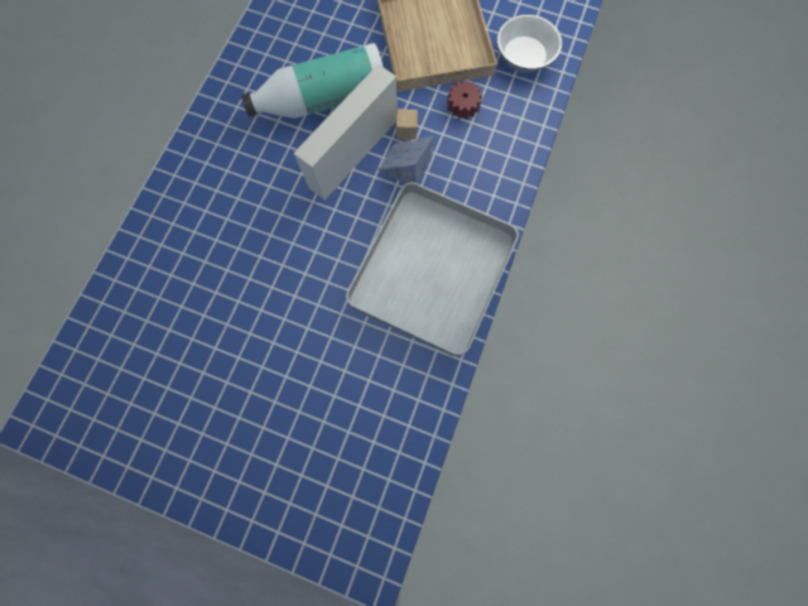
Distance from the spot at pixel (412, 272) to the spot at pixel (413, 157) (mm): 152 mm
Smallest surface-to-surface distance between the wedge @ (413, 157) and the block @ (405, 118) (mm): 8 mm
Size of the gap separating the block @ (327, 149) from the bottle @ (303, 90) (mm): 9 mm
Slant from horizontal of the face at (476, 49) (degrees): 0°
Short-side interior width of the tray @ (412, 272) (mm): 167 mm
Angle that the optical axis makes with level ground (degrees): 76°
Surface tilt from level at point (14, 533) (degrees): 90°
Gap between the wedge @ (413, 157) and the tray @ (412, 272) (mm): 6 mm
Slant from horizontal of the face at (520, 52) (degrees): 0°
